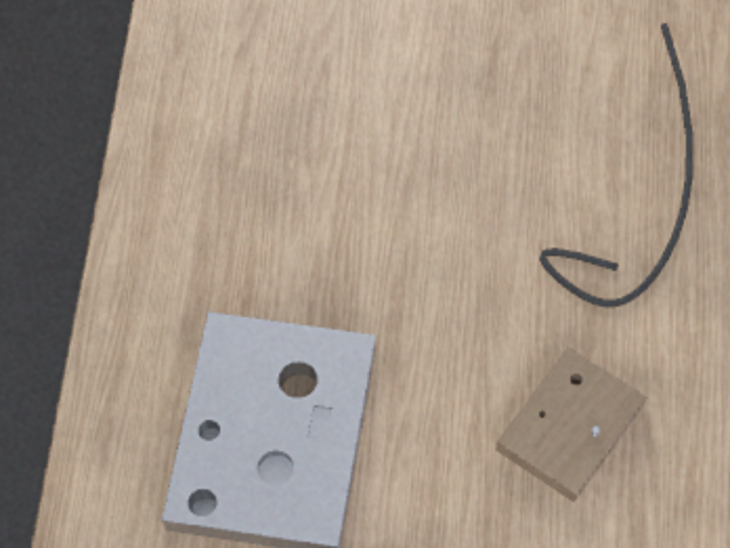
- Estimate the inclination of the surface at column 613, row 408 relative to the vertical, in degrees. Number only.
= 90
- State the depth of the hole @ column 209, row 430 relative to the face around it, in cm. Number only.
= 1.7
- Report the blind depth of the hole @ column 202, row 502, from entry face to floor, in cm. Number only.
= 2.1
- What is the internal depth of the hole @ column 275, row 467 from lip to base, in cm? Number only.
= 1.0
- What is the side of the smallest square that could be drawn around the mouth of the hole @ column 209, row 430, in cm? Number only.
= 1.7
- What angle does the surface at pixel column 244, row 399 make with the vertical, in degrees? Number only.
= 90
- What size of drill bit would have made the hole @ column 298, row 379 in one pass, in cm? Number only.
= 3.0
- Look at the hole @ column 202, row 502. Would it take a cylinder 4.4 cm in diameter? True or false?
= False
